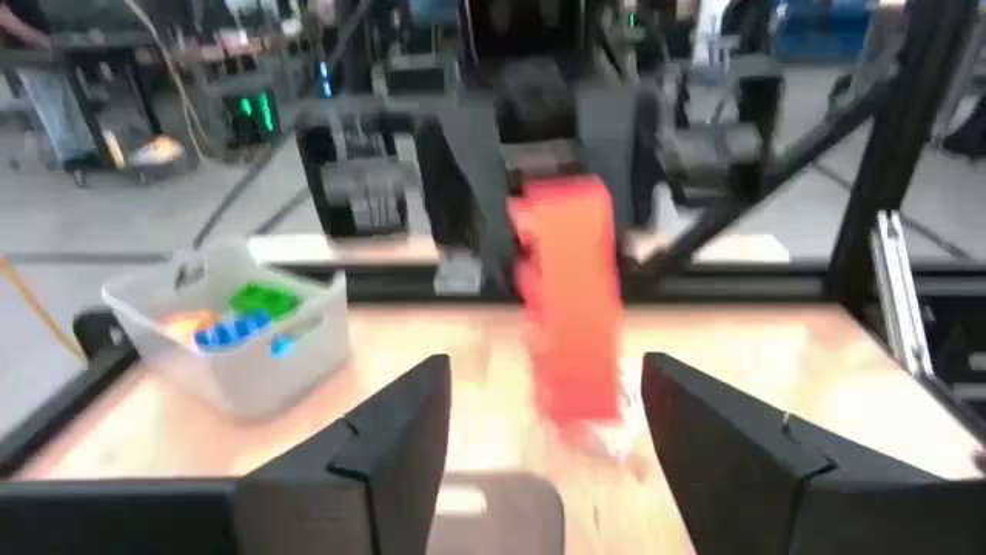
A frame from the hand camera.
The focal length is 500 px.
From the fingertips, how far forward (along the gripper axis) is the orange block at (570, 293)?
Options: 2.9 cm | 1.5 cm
2.9 cm
